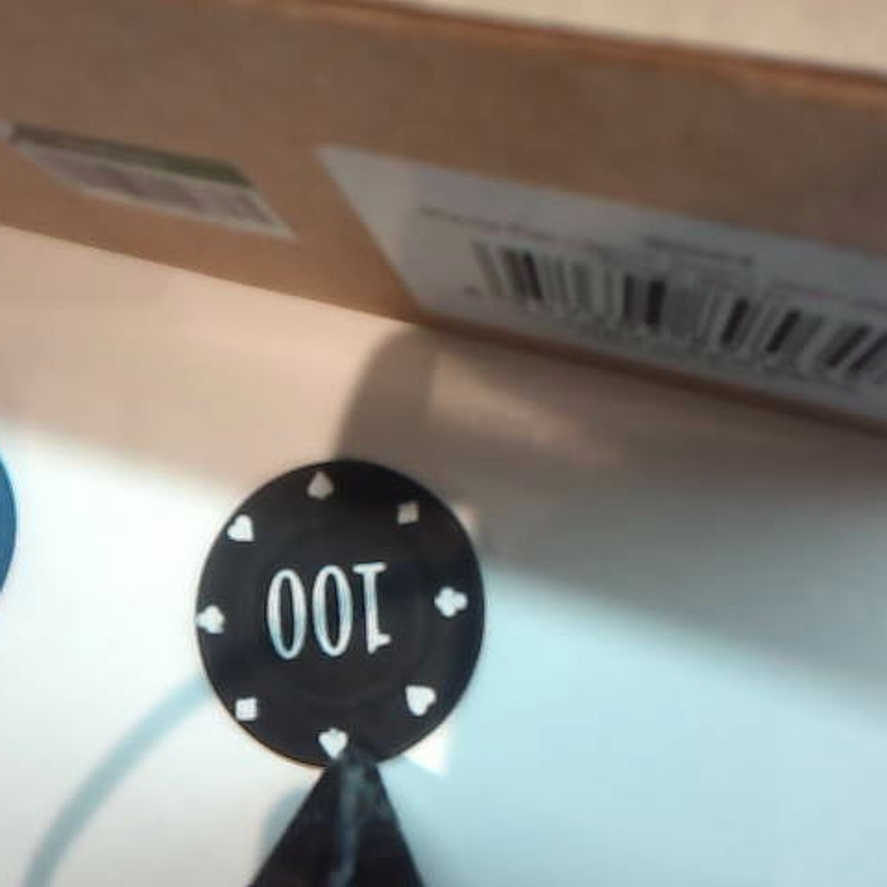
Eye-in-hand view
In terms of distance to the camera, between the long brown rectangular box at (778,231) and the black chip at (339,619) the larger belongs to the black chip.
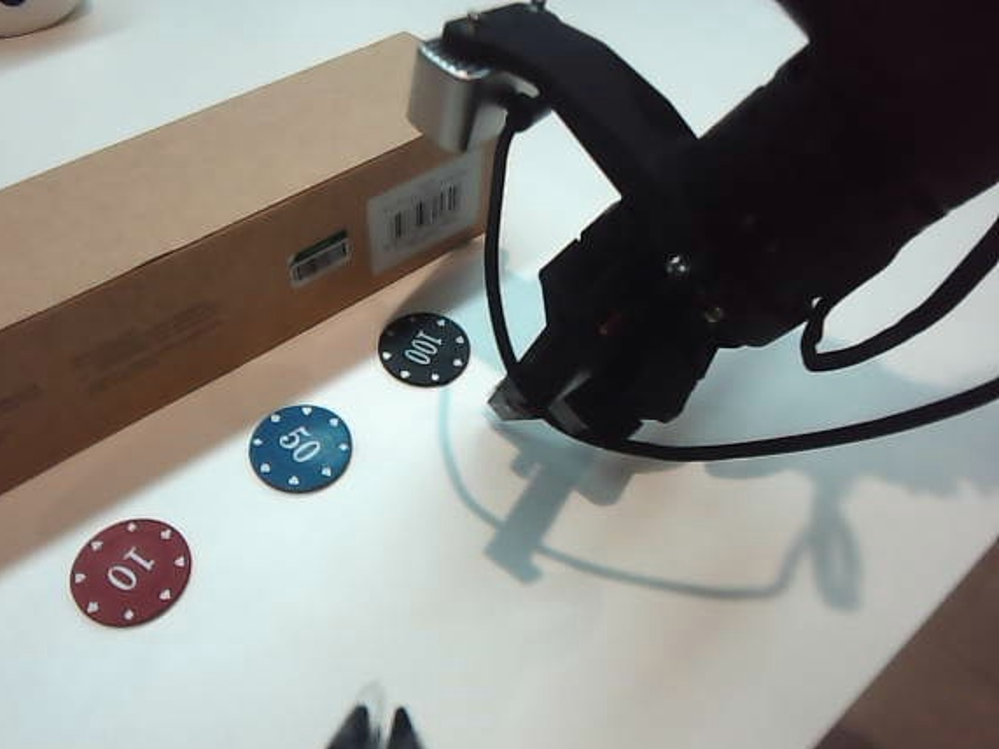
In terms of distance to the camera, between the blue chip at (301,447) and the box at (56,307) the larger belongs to the blue chip.
